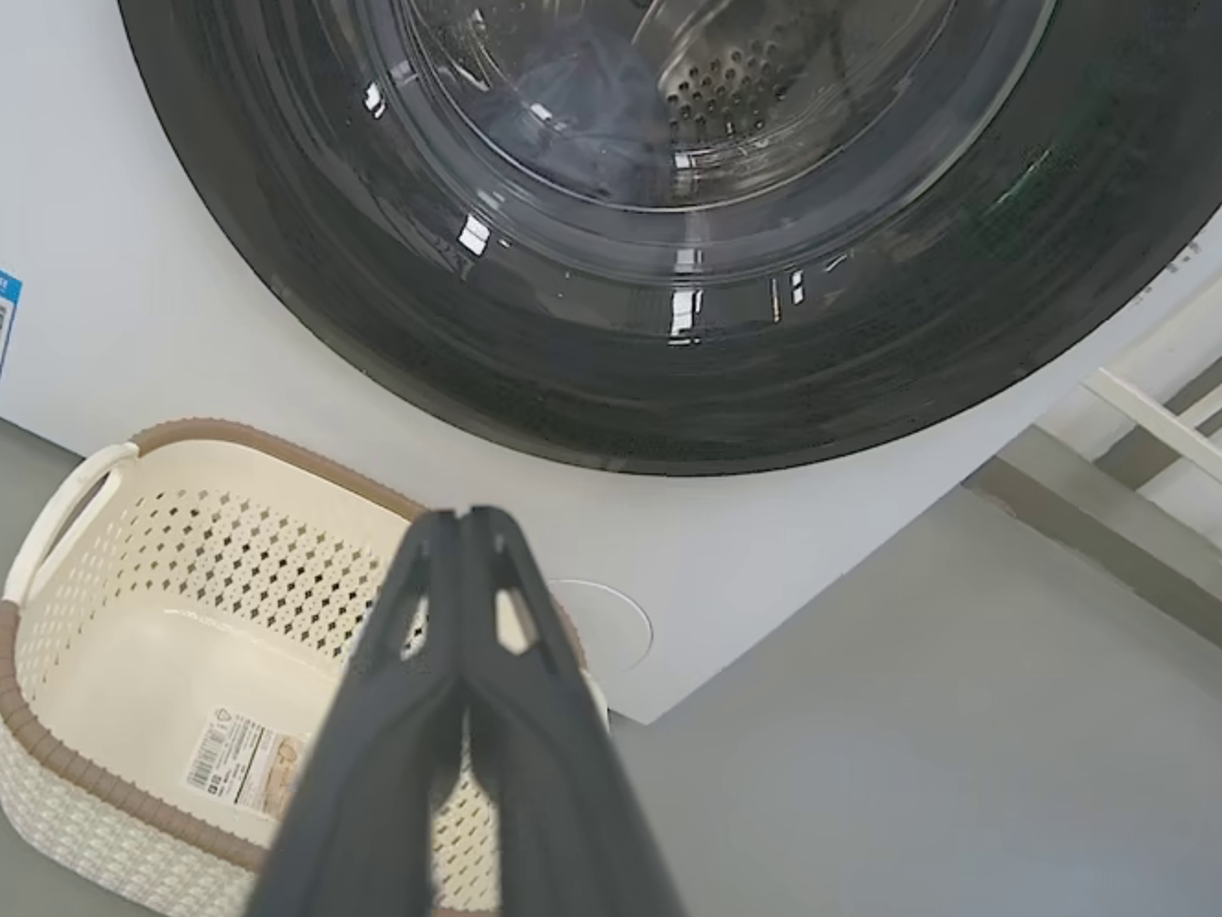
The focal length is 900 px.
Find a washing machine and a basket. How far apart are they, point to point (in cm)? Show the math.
Washing machine: at (762, 203), depth ~ 44.9 cm
Basket: at (207, 547), depth ~ 55.5 cm
Gap across the image ~ 36.4 cm
Depth gap = 55.5 - 44.9 = 10.6 cm
Distance = sqrt(gap across the image**2 + depth gap**2) = sqrt(36.4**2 + 10.6**2) = 37.9 cm
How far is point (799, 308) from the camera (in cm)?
43.5
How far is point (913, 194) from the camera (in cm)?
41.0
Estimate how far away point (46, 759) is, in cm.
33.7
